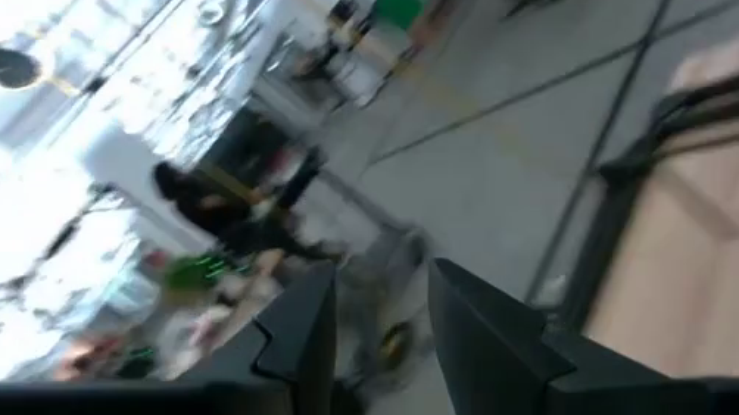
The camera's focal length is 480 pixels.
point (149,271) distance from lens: 372 cm
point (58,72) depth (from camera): 361 cm
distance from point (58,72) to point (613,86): 397 cm
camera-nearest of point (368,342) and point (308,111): point (368,342)
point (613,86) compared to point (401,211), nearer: point (613,86)
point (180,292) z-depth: 266 cm
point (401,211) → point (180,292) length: 189 cm
